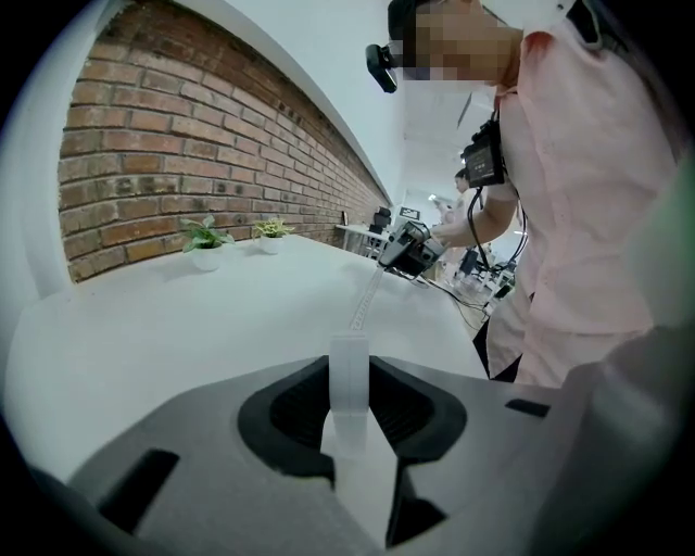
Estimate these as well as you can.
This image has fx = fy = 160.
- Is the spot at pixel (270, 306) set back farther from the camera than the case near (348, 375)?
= yes
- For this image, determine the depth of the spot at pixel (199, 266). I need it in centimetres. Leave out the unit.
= 19.2
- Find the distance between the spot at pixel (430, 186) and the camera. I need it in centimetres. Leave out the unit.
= 357.9
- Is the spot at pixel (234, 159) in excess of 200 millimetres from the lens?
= yes
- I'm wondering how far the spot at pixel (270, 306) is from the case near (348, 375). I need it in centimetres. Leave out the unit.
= 13.2
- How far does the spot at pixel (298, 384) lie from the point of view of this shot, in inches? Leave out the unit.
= 2.8
